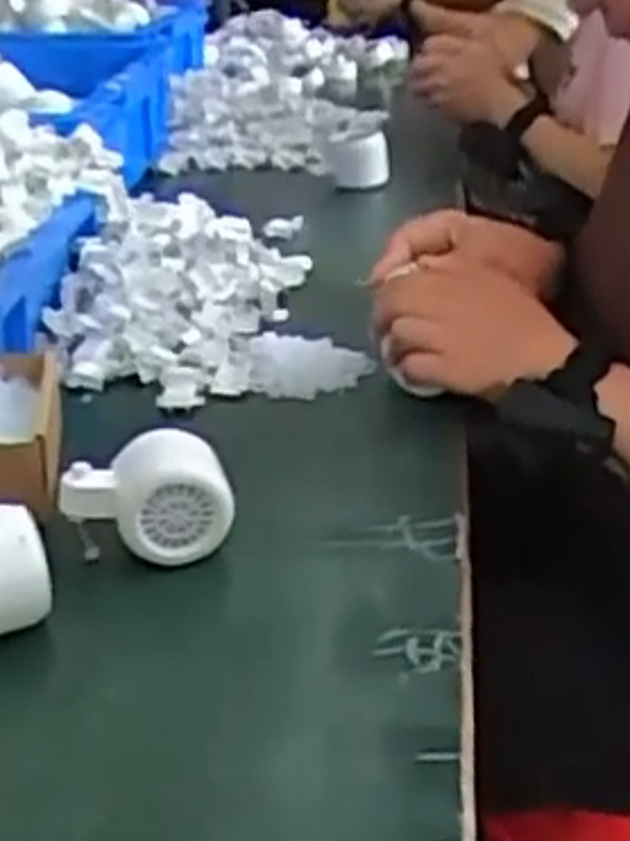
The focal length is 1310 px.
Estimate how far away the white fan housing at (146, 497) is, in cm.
69.4
